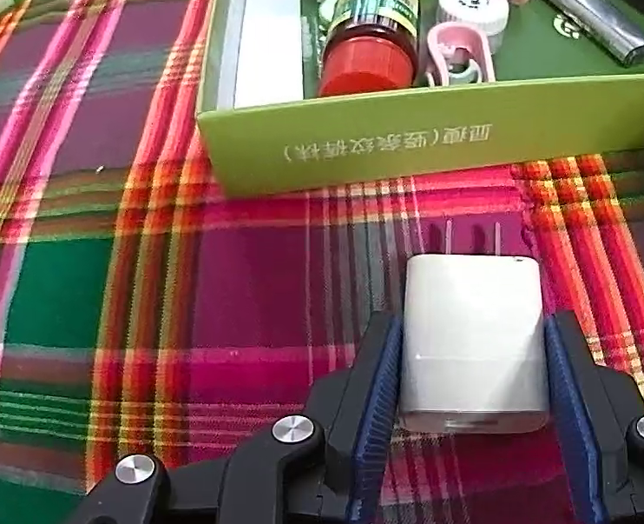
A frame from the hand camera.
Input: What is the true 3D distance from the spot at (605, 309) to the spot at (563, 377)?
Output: 0.051 m.
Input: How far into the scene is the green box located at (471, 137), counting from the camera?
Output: 0.144 m.
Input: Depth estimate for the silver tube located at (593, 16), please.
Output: 0.180 m.
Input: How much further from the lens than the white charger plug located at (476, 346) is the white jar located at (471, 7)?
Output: 0.063 m.
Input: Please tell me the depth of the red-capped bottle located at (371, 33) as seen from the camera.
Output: 0.148 m.
